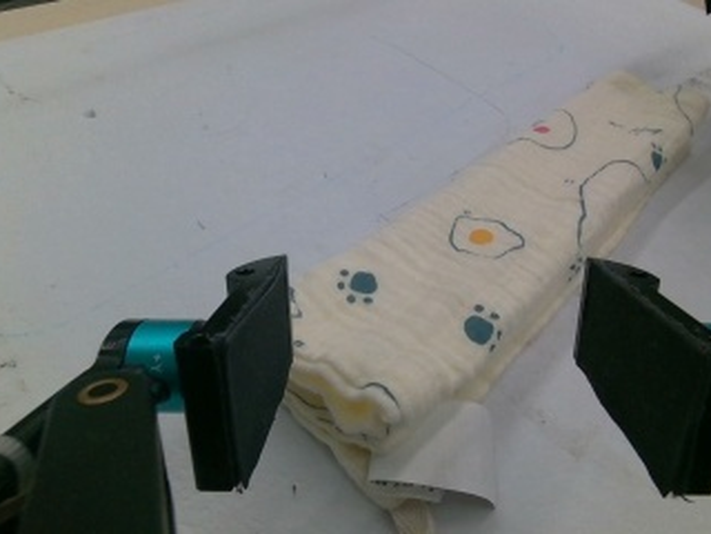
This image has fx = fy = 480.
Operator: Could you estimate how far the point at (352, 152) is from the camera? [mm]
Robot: 259 millimetres
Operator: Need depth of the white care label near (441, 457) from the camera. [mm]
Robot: 145 millimetres
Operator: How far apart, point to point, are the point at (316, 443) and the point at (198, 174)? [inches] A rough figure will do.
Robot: 6 inches
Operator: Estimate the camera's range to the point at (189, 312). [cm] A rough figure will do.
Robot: 19 centimetres
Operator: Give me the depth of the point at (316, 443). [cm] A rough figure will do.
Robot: 16 centimetres
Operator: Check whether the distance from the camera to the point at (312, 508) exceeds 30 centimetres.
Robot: no
